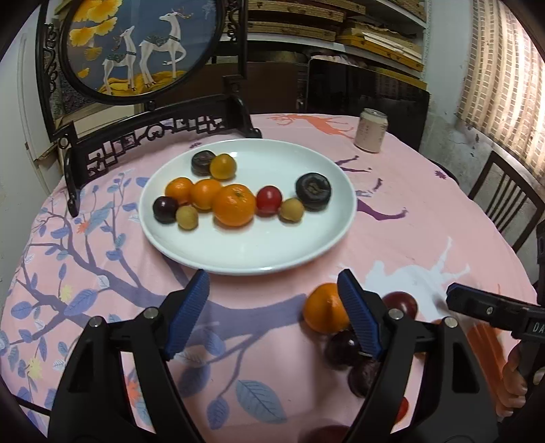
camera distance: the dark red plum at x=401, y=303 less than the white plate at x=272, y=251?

Yes

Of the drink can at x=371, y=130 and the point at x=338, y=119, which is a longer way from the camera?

point at x=338, y=119

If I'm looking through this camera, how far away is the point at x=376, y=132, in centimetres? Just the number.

37.8

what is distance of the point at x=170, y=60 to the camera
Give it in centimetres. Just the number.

25.8

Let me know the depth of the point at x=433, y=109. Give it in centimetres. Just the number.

106.8

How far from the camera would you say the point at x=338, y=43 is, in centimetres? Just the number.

85.5

